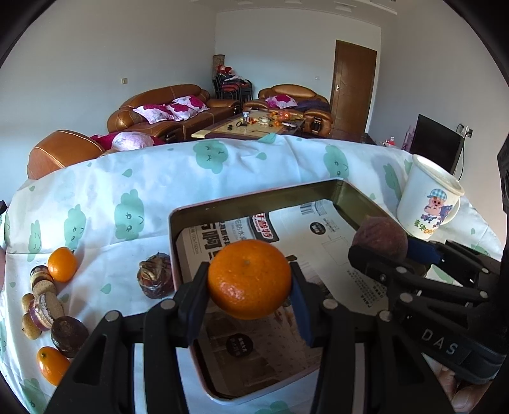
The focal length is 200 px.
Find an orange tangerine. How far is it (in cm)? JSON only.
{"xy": [250, 279], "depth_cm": 9.0}
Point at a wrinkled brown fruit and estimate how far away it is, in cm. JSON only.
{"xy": [156, 275], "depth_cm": 13.7}
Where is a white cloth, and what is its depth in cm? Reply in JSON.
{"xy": [127, 191], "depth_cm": 20.4}
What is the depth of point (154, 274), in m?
0.14
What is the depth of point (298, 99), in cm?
308.8
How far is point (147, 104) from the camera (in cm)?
196.3
